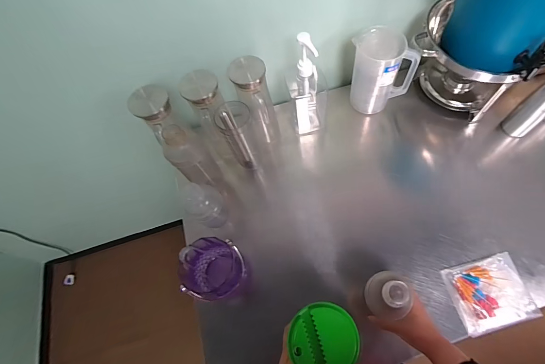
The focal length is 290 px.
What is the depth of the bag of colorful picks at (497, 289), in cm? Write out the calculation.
Opposite edges: (453, 304), (524, 283)
Real size ≈ 18.1 cm
Size in pixels = √((524 - 453)² + (304 - 283)²) = 74 px
Depth = focal length · real size / size in pixels = 290 · 18.1 / 74 = 70.9 cm
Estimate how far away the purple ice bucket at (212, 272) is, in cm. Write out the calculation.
Opposite edges: (177, 271), (247, 271)
Real size ≈ 17.2 cm
Size in pixels = 247 - 177 = 70 px
Depth = focal length · real size / size in pixels = 290 · 17.2 / 70 = 71.3 cm
